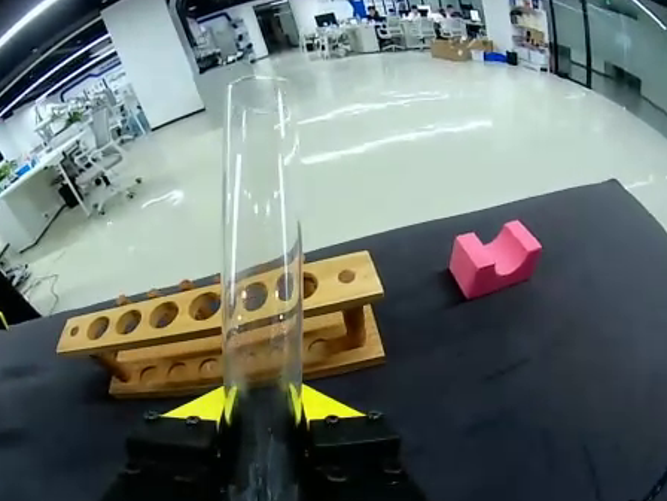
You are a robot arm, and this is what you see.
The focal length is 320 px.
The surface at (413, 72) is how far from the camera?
Roughly 4.109 m.
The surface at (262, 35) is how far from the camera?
Roughly 5.197 m.
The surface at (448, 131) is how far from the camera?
Roughly 2.511 m.
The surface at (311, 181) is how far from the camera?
Roughly 2.117 m.
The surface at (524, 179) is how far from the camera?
Roughly 1.860 m.
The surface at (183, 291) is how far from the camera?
Roughly 0.206 m.
